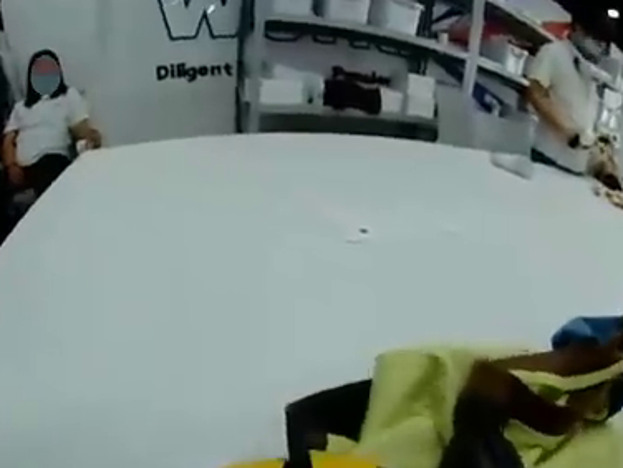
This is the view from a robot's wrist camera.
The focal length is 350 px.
Operator: Could you work out the distance between the white table seen at (224,282) and the seated person seen at (45,123)? Reply in plain English.
Robot: The direct distance between the white table seen at (224,282) and the seated person seen at (45,123) works out to 1.83 m.
Operator: Check whether the distance from the camera to the seated person seen at (45,123) is below 0.9 m.
Robot: no
Operator: Between the spot at (126,42) and the spot at (343,68), how much farther out is the latter? Reply in plain English.
Robot: The spot at (343,68) is farther from the camera than the spot at (126,42) by 0.67 m.
Operator: Measure how far the spot at (340,213) and the spot at (35,115) are from each other. Reply in plain English.
Robot: A straight line from the spot at (340,213) to the spot at (35,115) would be 1.84 m long.
Operator: Tell me the distance between the camera and the spot at (35,115). Reply in plain English.
Robot: From the viewpoint of this photo, the spot at (35,115) is 1.36 m away.
Operator: What's nearer the camera in this picture, the spot at (265,176) or the spot at (408,324)? Reply in plain English.
Robot: Of the spot at (265,176) and the spot at (408,324), nearest the camera position is the spot at (408,324).
